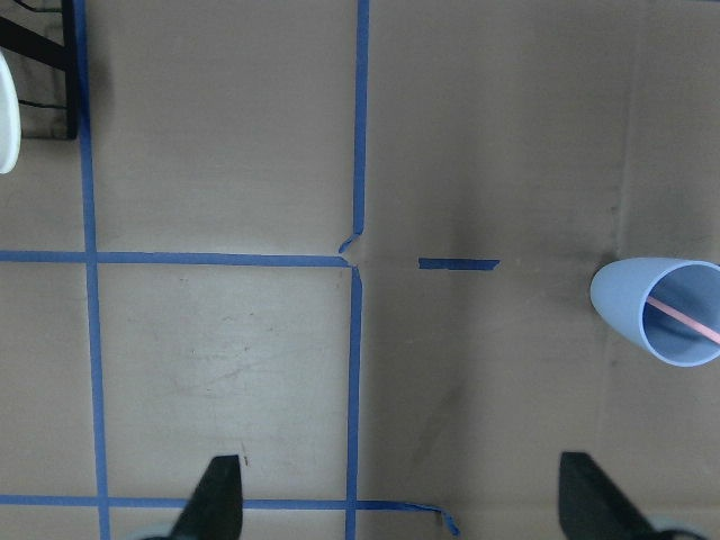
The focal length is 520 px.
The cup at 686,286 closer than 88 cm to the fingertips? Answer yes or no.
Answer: Yes
